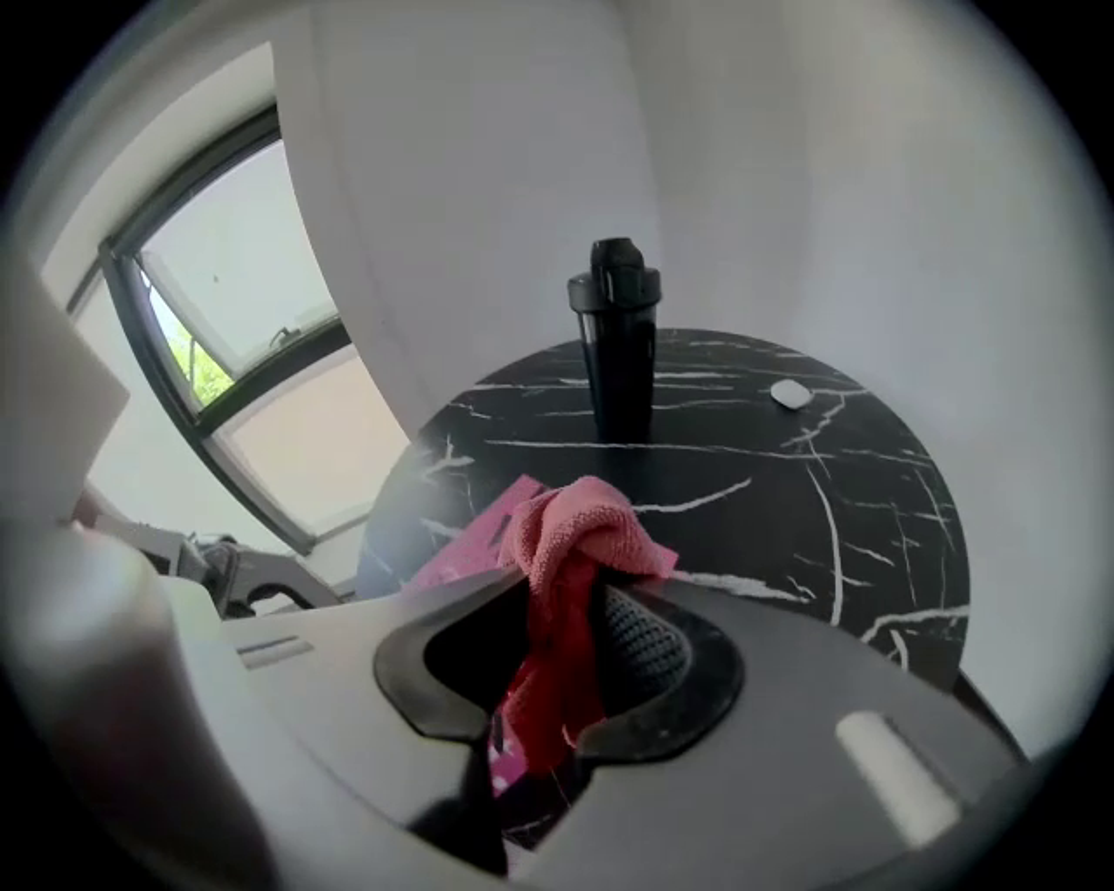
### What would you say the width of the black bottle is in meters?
0.072 m.

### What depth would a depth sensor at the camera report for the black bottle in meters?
0.243 m.

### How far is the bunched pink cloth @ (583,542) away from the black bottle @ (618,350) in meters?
0.202 m.

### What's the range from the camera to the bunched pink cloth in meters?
0.090 m.

